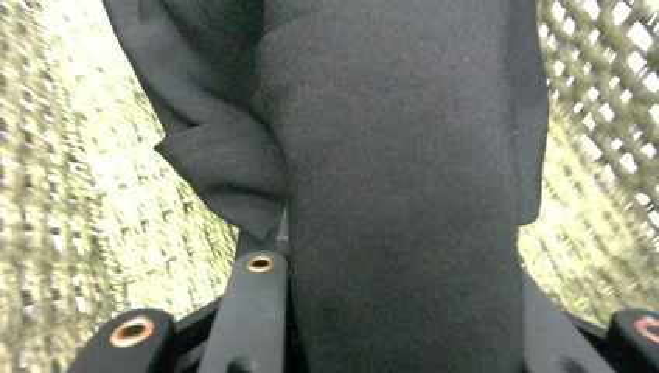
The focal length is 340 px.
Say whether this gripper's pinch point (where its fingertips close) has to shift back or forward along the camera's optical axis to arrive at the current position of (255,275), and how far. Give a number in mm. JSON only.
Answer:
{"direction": "back", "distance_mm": 35}

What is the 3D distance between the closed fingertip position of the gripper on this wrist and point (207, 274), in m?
0.092

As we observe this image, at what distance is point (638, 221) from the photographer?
181 millimetres

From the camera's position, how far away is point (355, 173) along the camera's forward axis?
61 millimetres

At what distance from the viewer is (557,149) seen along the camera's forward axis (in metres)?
0.194

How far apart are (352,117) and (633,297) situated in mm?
201

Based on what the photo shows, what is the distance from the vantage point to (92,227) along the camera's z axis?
162 millimetres

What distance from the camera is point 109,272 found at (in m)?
0.157

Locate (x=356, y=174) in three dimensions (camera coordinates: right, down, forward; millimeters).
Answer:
(5, -2, 61)

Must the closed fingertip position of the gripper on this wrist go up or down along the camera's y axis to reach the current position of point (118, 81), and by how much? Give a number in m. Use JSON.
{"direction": "up", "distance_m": 0.067}

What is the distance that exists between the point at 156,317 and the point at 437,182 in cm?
6.1

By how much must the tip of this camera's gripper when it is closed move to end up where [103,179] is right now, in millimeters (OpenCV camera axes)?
(-126, -11, 59)

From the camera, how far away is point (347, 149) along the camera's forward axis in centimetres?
6.2

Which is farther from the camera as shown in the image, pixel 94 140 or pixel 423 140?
pixel 94 140

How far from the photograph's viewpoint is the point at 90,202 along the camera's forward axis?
0.167 m

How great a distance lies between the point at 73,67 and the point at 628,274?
0.322 meters

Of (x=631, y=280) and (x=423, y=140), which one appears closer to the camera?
(x=423, y=140)

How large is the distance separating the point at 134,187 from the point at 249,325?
14.0 cm

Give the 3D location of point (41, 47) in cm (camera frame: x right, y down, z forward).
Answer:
(-16.1, -7.8, 18.7)

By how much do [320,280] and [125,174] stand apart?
0.153m

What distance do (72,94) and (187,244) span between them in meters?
0.109

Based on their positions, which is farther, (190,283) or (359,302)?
(190,283)

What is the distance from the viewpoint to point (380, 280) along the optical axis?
0.197ft

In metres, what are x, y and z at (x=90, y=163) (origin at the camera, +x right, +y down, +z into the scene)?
(-0.124, -0.012, 0.174)

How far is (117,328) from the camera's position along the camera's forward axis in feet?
0.211
